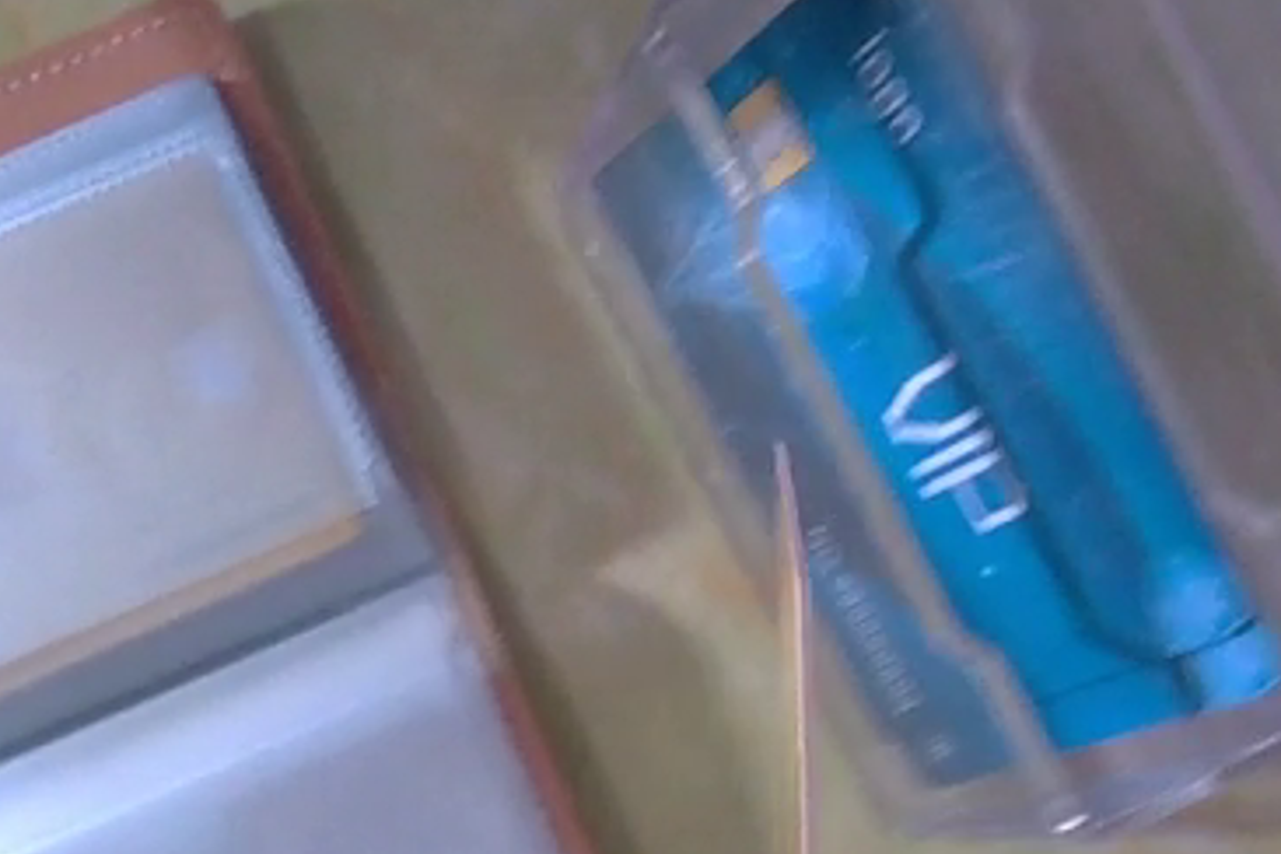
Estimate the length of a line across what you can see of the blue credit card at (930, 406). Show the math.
True size ~ 9.0 cm
Opposite edges: (745, 50), (1104, 739)
Size in the image = sqrt((1104 - 745)**2 + (739 - 50)**2) = 777 px
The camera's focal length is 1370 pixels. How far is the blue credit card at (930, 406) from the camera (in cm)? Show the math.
Depth = focal length * true size / size in the image = 1370 * 9.0 / 777 = 15.9 cm
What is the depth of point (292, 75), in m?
0.187
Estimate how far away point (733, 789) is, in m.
0.194
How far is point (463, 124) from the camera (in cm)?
18.8
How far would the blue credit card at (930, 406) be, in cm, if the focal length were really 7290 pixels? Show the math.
Depth = focal length * true size / size in the image = 7290 * 9.0 / 777 = 84.4 cm
